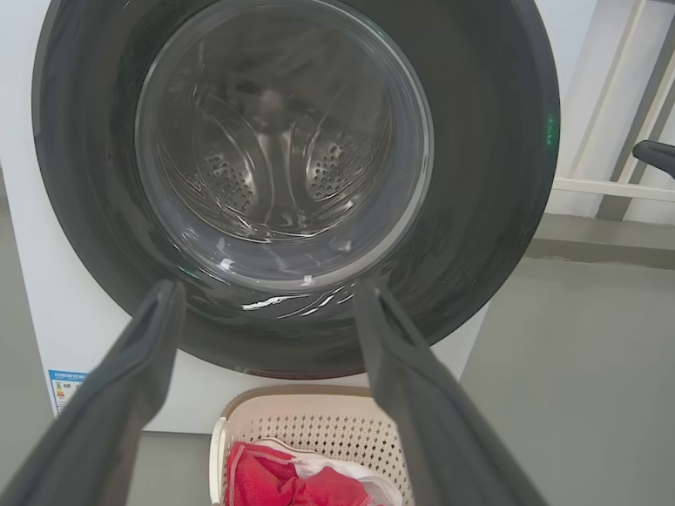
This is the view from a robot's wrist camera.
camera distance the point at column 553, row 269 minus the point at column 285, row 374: 96.0 cm
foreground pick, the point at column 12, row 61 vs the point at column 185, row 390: the point at column 12, row 61
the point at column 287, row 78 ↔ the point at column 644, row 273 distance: 156.8 cm
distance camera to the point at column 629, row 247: 158.9 cm
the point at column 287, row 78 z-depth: 46.2 cm
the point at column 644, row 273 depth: 157.2 cm
